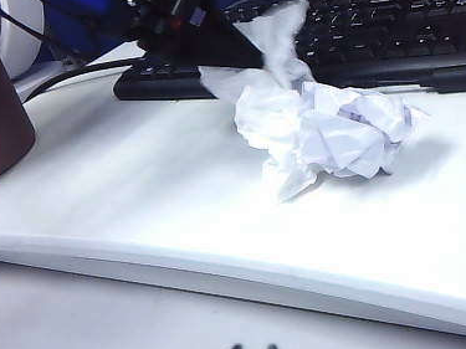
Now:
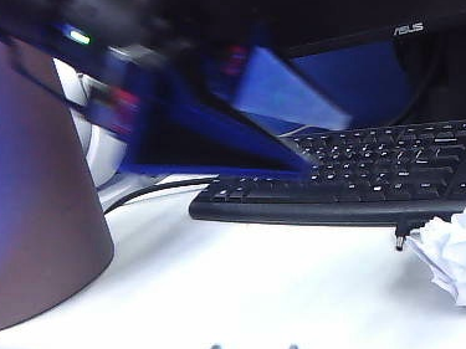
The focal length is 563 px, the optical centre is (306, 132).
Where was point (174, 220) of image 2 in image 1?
[99, 102]
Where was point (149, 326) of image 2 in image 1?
[73, 204]
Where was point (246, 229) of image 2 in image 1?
[176, 105]
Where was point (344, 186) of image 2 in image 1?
hidden
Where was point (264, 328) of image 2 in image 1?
[192, 196]
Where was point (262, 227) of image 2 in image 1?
[193, 102]
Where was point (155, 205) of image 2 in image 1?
[77, 90]
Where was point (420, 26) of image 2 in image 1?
out of view
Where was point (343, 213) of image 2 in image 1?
hidden
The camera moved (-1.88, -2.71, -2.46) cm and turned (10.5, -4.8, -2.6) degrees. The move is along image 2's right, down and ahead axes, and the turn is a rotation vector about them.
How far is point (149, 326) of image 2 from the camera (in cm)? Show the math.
In image 1: (73, 204)
Lens distortion: small
With the camera's turn undone = (73, 204) rotated by (-10.5, 4.8, 2.6) degrees = (113, 299)
Parallax in x = 113 − 149 = -36 px
Pixels from centre = 113 − 306 = -193 px
Depth = (focal length × move right − pixels from centre × move ahead) / parallax = (563 × (-1.88) − (-193) × (-2.46)) / (-36) = (-1058.44 − 474.78) / (-36) = -1533.22 / (-36) = 42.6 cm
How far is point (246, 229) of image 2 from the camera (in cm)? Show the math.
In image 1: (176, 105)
Lens distortion: small
With the camera's turn undone = (176, 105) rotated by (-10.5, 4.8, 2.6) degrees = (223, 204)
Parallax in y = 204 − 229 = -25 px
Pixels from centre = 204 − 132 = 72 px
Depth = (focal length × move down − pixels from centre × move ahead) / parallax = (563 × (-2.71) − 72 × (-2.46)) / (-25) = (-1525.73 − (-177.12)) / (-25) = -1348.61 / (-25) = 53.9 cm
